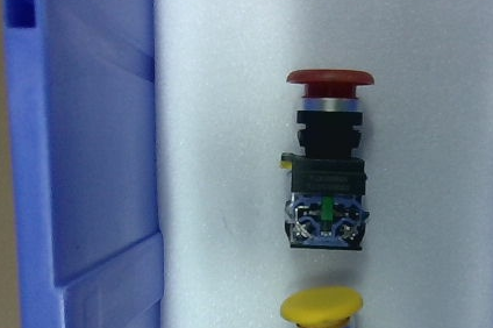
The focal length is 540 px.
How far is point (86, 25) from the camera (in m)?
0.182
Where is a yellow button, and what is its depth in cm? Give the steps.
Position in the image: (323, 308)
Edges: (282, 313), (361, 304)
Size in the image = √((361 − 282)² + (313 − 304)²) = 80 px
Real size ≈ 3.7 cm
Distance from the camera = focal length × real size ÷ size in the image = 540 × 3.7 ÷ 80 = 25.0 cm
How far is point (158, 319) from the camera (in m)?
0.268
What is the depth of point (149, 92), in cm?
25.0
